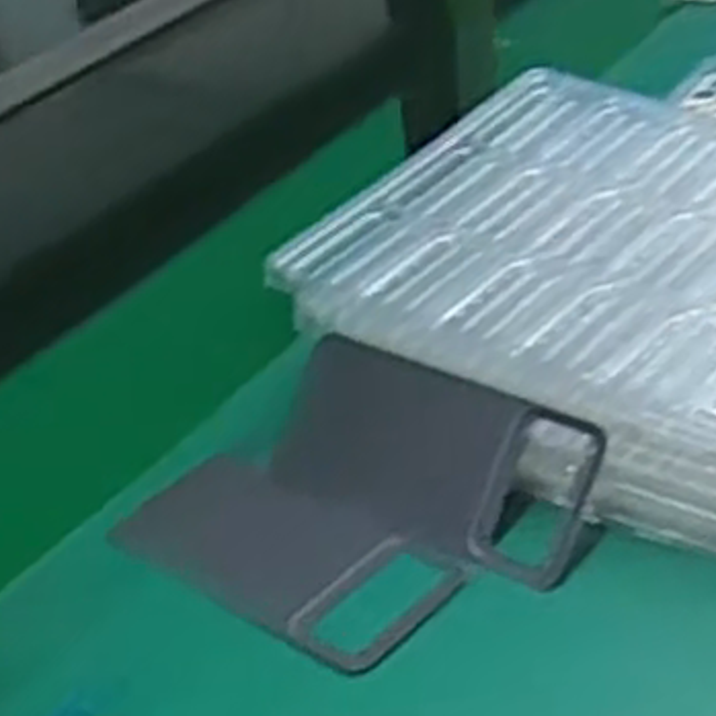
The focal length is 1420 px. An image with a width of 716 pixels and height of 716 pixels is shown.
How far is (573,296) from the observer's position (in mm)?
624

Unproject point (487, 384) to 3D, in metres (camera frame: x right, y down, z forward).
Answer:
(0.059, 0.012, 0.641)

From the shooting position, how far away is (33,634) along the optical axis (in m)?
0.604

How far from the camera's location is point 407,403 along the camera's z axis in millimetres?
654

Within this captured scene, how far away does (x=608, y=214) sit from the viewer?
0.682m

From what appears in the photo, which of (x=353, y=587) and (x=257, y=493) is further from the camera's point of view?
(x=257, y=493)

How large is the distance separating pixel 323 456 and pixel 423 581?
0.098 metres

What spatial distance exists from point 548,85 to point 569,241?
15.6cm

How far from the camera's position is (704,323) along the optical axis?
1.970 ft

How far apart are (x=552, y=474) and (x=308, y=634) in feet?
0.402

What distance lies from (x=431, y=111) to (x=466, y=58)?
1.38 inches

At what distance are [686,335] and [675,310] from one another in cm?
1.8

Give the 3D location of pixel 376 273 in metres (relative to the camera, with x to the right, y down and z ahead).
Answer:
(0.009, -0.038, 0.662)

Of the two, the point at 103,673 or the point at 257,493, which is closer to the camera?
the point at 103,673

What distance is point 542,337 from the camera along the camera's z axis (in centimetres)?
60.2

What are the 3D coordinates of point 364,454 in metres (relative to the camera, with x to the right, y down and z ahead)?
(0.003, 0.045, 0.660)

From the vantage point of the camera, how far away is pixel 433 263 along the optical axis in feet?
2.187

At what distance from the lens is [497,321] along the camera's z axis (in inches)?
24.20

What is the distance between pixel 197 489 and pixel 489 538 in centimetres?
14.6

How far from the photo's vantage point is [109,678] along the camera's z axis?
0.575 m
